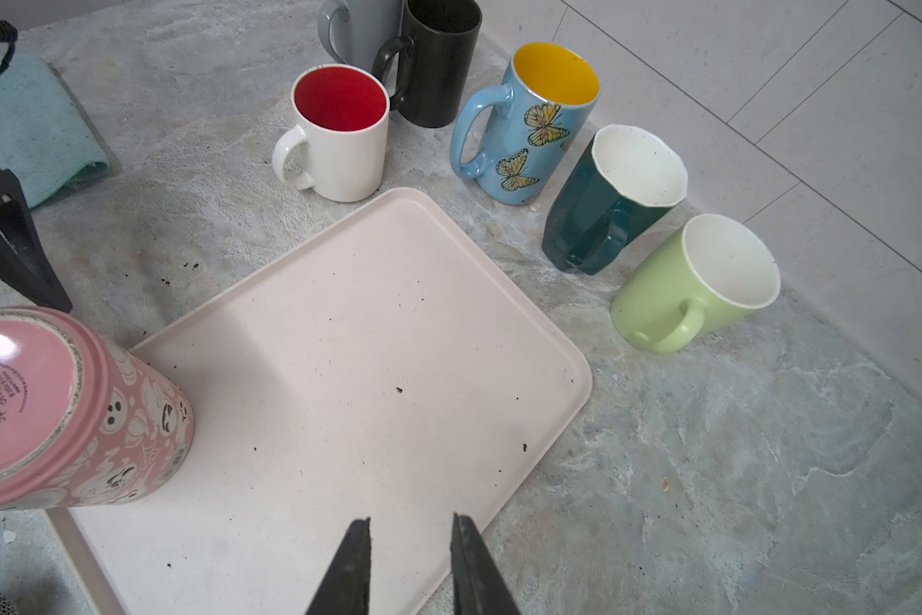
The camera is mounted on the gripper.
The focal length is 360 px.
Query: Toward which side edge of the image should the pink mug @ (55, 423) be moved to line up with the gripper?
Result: right
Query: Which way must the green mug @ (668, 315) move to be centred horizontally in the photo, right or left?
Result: left
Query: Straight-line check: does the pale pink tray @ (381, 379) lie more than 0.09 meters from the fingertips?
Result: yep
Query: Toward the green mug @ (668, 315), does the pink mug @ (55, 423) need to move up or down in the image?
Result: up
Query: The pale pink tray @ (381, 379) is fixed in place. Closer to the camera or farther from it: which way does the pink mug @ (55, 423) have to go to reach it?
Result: farther
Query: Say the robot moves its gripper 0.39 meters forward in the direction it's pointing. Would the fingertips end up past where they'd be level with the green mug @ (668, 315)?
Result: yep
